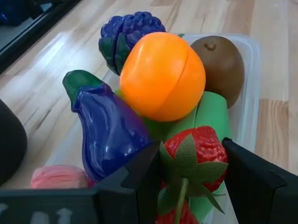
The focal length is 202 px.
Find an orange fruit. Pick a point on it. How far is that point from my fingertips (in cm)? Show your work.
Where the fingertips would meet: pixel (190, 149), depth ≈ 11.0 cm
Orange fruit: pixel (162, 76), depth ≈ 10.7 cm
Forward = object depth − fingertip depth = 10.7 − 11.0 = -0.3 cm
Right of the fingertips ≈ -1.5 cm
Down from the fingertips ≈ -3.9 cm
Total distance = √(forward² + right² + down²) = √((-0.3)² + (-1.5)² + (-3.9)²) = 4.2 cm
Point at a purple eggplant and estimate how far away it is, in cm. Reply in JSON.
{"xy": [108, 130], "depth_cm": 9.8}
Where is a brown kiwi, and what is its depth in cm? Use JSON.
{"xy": [220, 62], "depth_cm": 14.2}
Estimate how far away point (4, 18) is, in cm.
252.3
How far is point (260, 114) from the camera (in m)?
0.18
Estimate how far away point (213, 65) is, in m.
0.14
